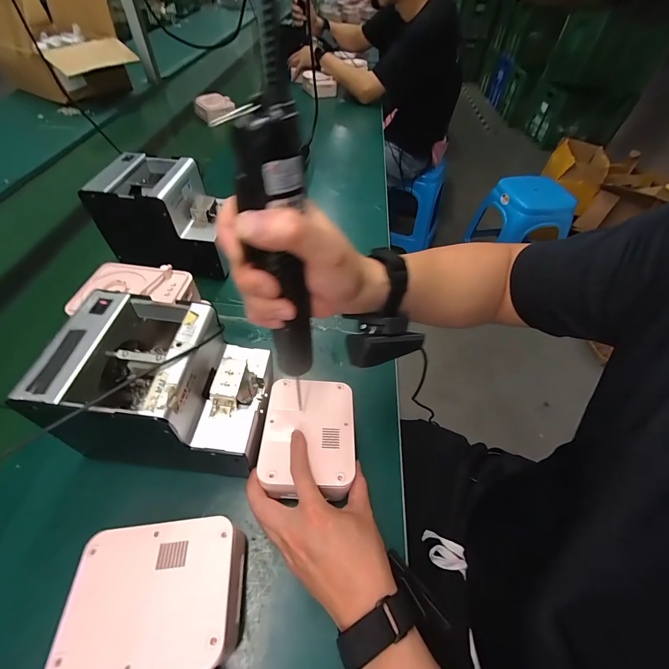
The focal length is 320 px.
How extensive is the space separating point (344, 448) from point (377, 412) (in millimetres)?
91

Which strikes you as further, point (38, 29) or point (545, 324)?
point (38, 29)

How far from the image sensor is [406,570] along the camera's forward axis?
1.011 feet

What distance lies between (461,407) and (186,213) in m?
1.200

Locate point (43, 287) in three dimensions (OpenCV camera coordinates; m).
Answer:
(-0.476, -0.077, 0.524)

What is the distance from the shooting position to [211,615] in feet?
0.804

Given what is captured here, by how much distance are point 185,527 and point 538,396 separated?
135.6cm

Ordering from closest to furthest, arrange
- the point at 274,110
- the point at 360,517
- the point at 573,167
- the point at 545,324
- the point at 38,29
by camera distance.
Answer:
the point at 274,110 < the point at 360,517 < the point at 545,324 < the point at 38,29 < the point at 573,167

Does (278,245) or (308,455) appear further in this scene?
(308,455)

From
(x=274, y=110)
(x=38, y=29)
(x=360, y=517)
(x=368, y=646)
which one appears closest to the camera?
(x=274, y=110)

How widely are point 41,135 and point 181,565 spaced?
48.15 inches

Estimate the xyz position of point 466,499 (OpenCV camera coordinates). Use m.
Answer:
(0.184, 0.230, 0.446)

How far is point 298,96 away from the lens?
1.191 metres

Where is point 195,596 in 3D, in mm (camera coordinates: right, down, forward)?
(-110, 207, 253)

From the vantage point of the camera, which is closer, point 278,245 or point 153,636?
point 278,245

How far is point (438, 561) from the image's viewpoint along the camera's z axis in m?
0.391

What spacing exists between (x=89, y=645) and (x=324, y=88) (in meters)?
1.454

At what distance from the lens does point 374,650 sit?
0.231 metres

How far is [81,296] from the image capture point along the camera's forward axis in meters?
0.392

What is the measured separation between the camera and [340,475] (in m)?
0.316

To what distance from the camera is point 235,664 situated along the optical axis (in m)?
0.275

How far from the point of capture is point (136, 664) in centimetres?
23.0

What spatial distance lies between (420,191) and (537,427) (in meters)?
1.130
